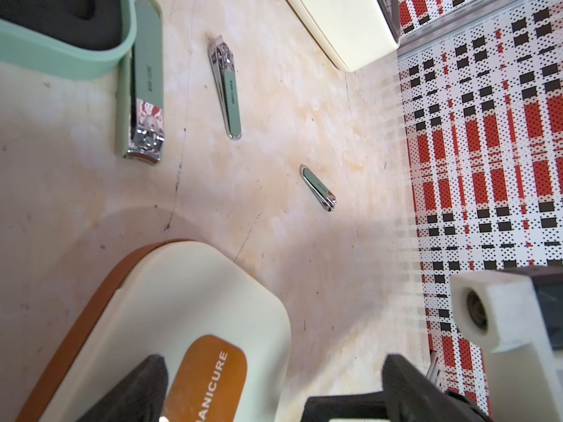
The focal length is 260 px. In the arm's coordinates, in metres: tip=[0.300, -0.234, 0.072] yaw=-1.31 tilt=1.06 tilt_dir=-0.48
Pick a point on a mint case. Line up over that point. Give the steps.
Mint case: at (19, 32)
Where the gripper would land: (207, 352)
Error right in the picture ≈ -0.080 m
Error up in the picture ≈ 0.100 m
Picture right, in the arm's axes = (cos(yaw), sin(yaw)) = (cos(-1.31), sin(-1.31)) = (0.258, -0.966)
Picture up, in the arm's axes = (-sin(yaw), cos(yaw)) = (0.966, 0.258)
Move = error right * picture right + error up * picture up = -0.080 * (0.258, -0.966) + 0.100 * (0.966, 0.258) = (0.076, 0.103) m
Goal = tip + move = (0.300, -0.234) + (0.076, 0.103) = (0.376, -0.131) m
Distance to move = sqrt(0.076^2 + 0.103^2) = 0.128 m
Lined up before moving (within 0.02 m)? 0.128 >= 0.02, so no
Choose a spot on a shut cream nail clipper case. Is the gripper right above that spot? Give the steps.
Shut cream nail clipper case: at (178, 333)
Where the gripper would land: (207, 352)
Error right in the picture ≈ -0.015 m
Error up in the picture ≈ 0.009 m
Picture right, in the arm's axes = (cos(yaw), sin(yaw)) = (cos(-1.31), sin(-1.31)) = (0.258, -0.966)
Picture up, in the arm's axes = (-sin(yaw), cos(yaw)) = (0.966, 0.258)
Move = error right * picture right + error up * picture up = -0.015 * (0.258, -0.966) + 0.009 * (0.966, 0.258) = (0.005, 0.017) m
Goal = tip + move = (0.300, -0.234) + (0.005, 0.017) = (0.305, -0.217) m
Distance to move = sqrt(0.005^2 + 0.017^2) = 0.018 m
Lined up (within 0.02 m)? 0.018 < 0.02, so yes
